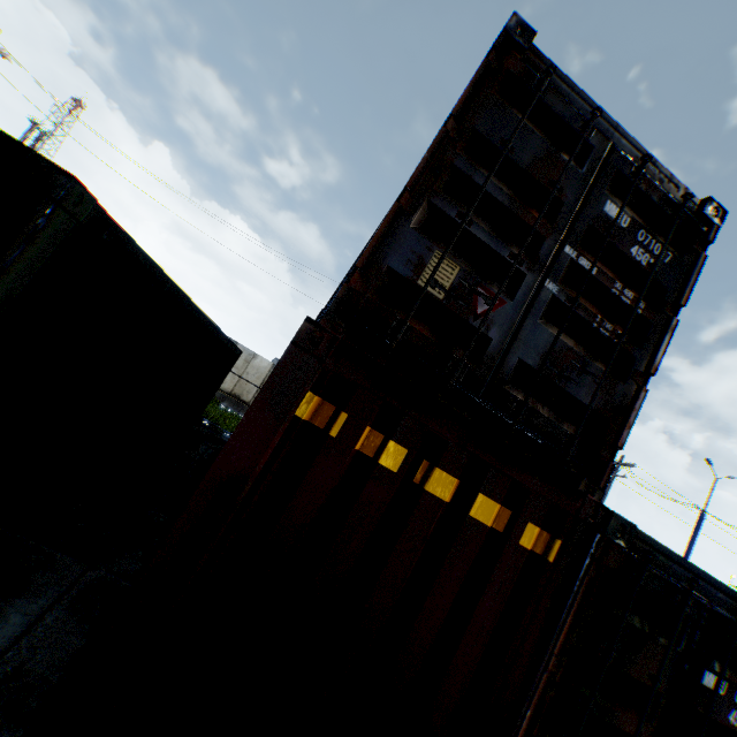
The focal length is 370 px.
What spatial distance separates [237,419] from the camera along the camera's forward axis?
704 inches

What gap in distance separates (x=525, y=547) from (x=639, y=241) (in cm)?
276

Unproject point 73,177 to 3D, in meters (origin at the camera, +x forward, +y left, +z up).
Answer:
(2.12, 1.70, 1.10)

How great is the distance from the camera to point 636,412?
10.0 feet

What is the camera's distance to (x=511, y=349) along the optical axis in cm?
285

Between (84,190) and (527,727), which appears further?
(527,727)

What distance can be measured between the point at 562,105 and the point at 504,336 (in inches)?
80.2

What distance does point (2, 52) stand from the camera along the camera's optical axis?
16.5 m

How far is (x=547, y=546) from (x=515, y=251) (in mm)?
2204

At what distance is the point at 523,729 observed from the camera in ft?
8.11

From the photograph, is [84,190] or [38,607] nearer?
[84,190]

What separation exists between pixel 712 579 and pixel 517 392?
2296mm

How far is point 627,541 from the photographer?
8.97 ft

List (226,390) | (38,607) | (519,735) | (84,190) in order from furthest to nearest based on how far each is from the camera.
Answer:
(226,390)
(38,607)
(519,735)
(84,190)

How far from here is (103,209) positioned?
2553mm

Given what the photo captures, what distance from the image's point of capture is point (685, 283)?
3.27 metres

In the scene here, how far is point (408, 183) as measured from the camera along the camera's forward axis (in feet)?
8.61

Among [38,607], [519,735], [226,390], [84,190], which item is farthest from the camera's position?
[226,390]

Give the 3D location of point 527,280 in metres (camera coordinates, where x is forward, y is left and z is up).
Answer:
(2.91, -1.26, 0.70)

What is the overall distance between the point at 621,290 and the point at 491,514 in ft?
7.27

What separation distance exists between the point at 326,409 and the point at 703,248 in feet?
12.2

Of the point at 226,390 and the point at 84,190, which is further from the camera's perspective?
the point at 226,390

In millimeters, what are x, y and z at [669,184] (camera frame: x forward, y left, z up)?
(3352, -2739, 1671)
